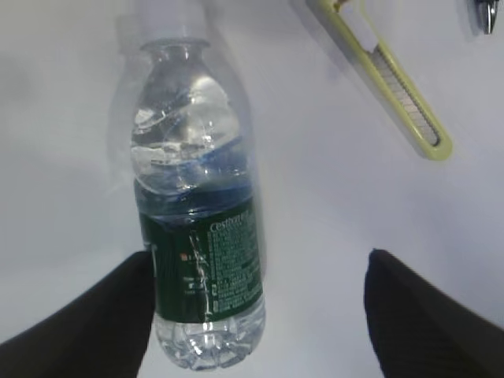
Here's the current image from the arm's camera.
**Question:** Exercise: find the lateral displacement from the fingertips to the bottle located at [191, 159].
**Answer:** Left 0.031 metres.

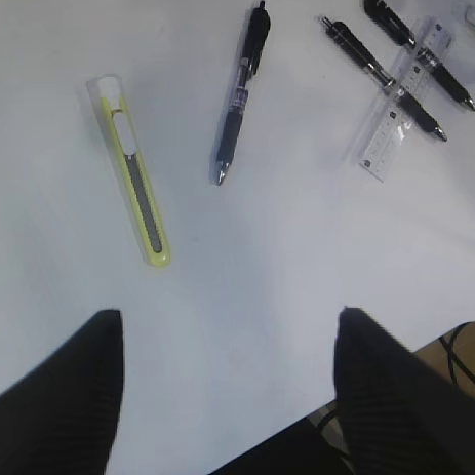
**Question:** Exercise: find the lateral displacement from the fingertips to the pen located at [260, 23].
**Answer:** Right 0.024 metres.

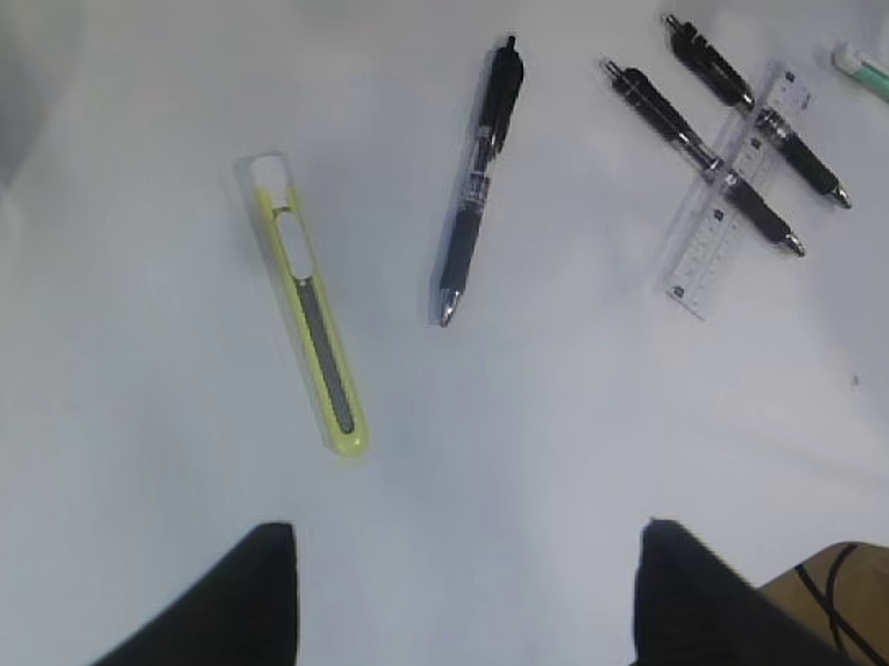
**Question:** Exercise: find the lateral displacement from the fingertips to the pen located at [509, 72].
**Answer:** Right 0.022 metres.

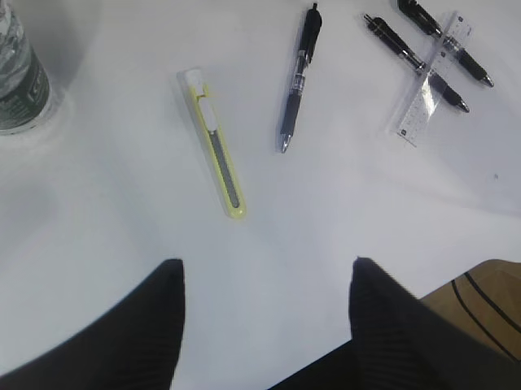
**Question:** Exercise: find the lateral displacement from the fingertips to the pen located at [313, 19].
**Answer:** Right 0.044 metres.

